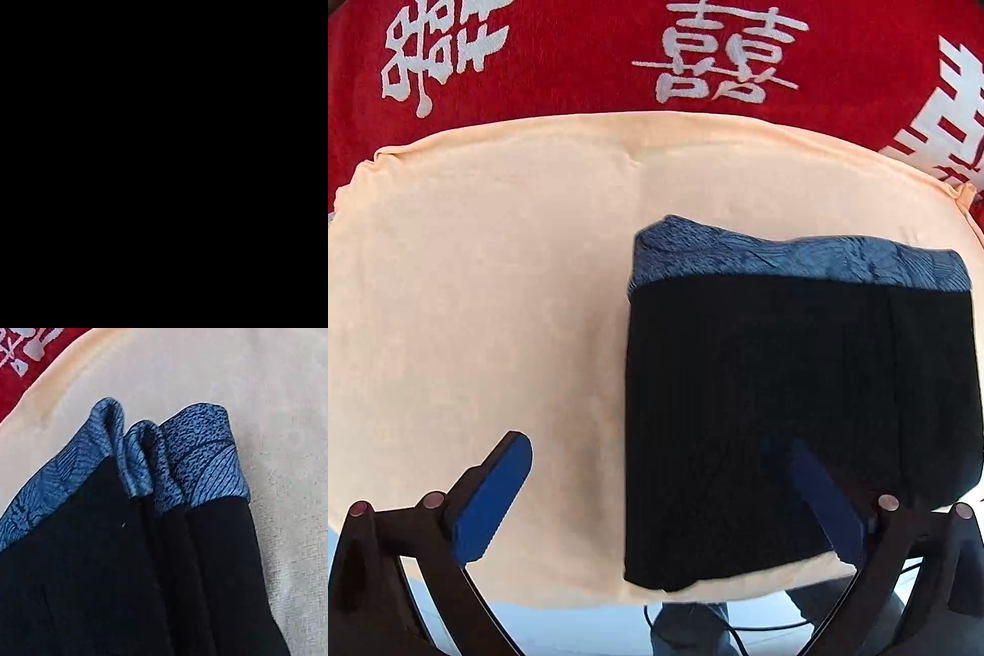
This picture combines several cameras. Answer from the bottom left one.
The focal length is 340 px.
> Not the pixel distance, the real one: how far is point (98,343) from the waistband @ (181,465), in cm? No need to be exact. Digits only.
27
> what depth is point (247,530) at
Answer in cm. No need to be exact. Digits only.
15
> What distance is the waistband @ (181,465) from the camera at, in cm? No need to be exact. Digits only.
17
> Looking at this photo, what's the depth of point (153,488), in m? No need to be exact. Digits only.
0.16
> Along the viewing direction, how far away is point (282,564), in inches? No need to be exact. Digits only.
7
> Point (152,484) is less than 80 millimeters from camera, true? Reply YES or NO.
NO.
